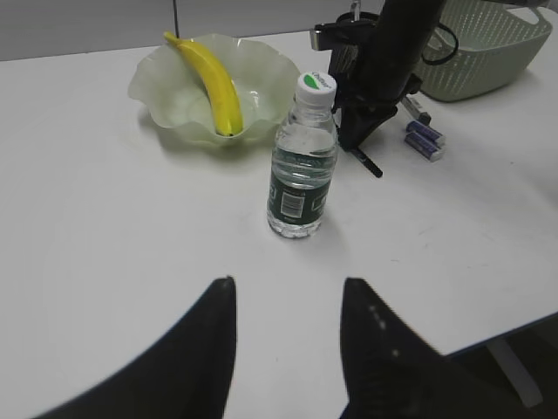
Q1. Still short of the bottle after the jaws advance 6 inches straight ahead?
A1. Yes.

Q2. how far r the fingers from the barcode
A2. 11.1 inches.

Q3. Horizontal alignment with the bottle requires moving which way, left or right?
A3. Right.

